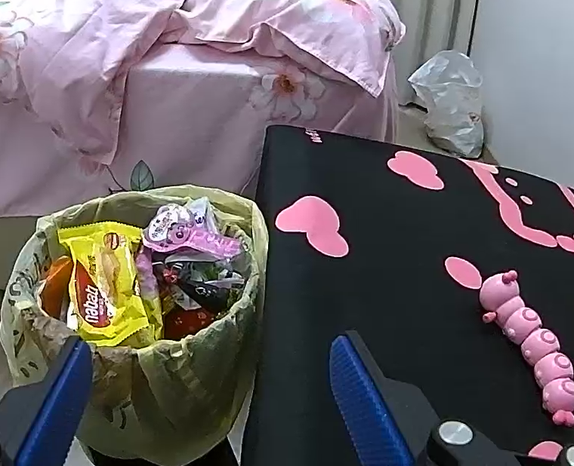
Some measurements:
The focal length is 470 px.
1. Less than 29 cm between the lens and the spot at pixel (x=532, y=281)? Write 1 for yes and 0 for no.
0
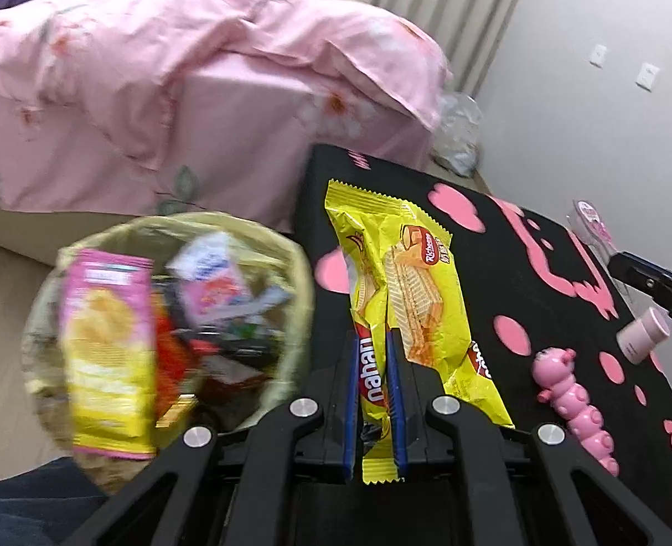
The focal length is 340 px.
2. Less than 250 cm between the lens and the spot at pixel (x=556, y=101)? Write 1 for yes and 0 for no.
1
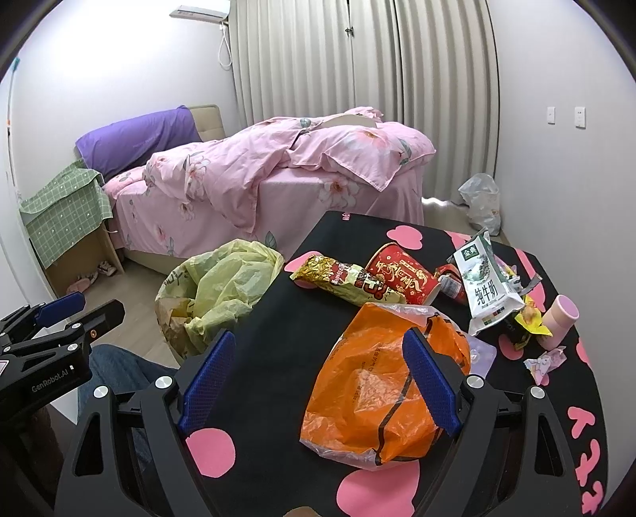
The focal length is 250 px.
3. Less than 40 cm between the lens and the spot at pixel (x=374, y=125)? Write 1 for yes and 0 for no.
0
